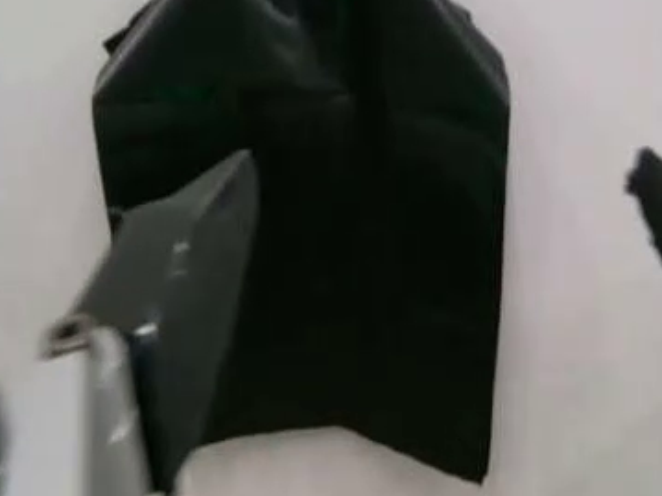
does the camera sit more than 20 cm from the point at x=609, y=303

Yes

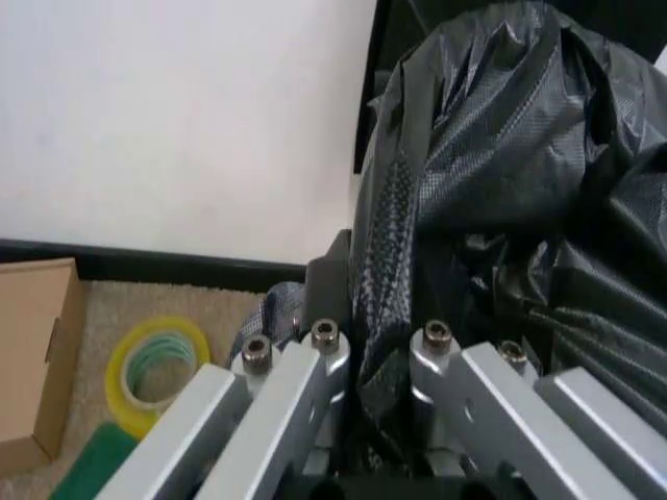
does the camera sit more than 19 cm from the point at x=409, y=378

No

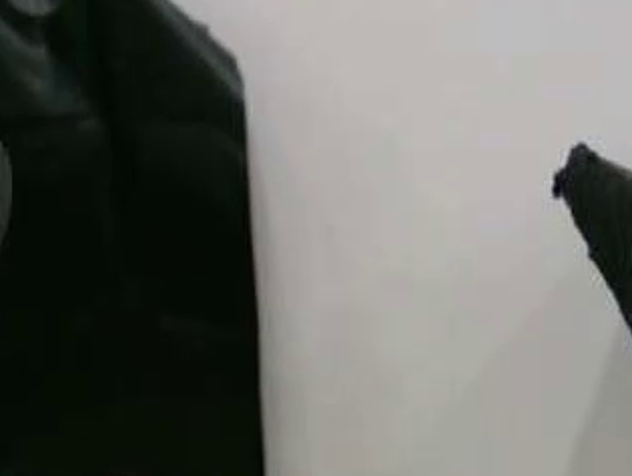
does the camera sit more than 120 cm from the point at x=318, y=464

No

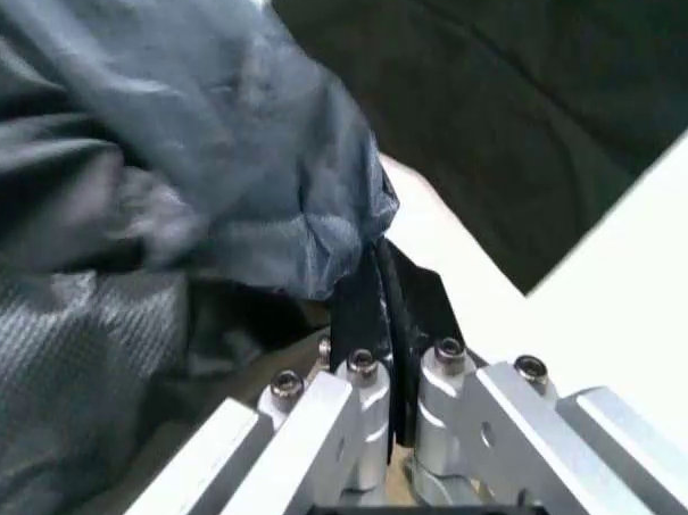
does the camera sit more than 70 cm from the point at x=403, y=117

No

